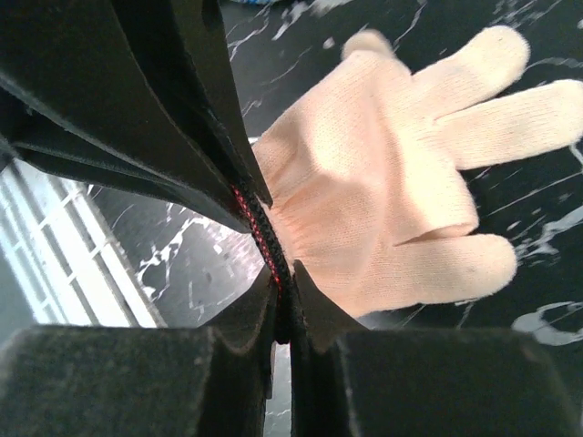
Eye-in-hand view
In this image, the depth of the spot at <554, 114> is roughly 16.3 centimetres.
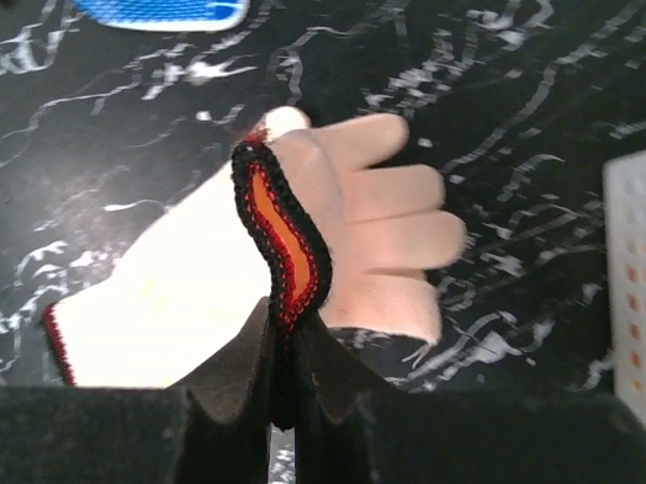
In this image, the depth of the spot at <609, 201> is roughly 26.6 centimetres.
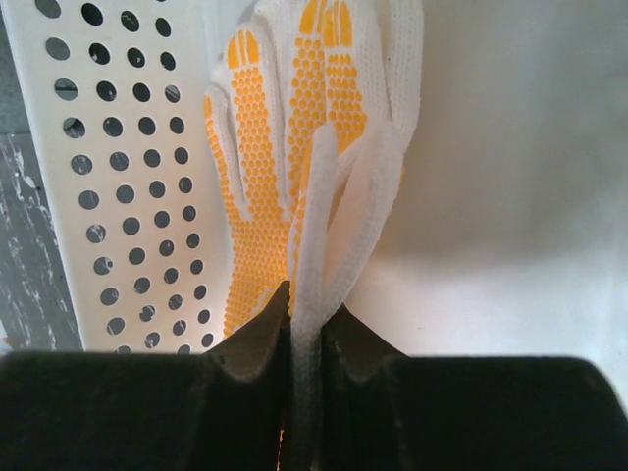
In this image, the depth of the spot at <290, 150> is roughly 15.6 centimetres.
